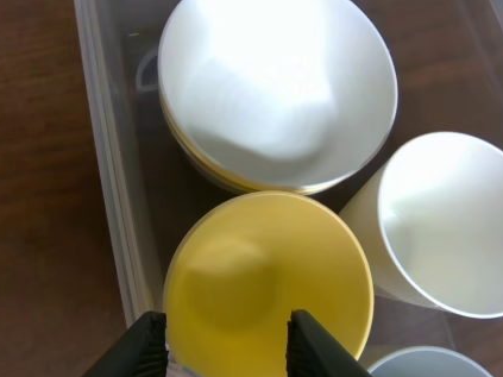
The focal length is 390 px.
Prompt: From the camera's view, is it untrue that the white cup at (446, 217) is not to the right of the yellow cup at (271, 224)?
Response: yes

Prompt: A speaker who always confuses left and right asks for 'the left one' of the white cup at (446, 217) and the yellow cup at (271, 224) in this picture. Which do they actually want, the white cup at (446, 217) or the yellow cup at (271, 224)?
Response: the white cup

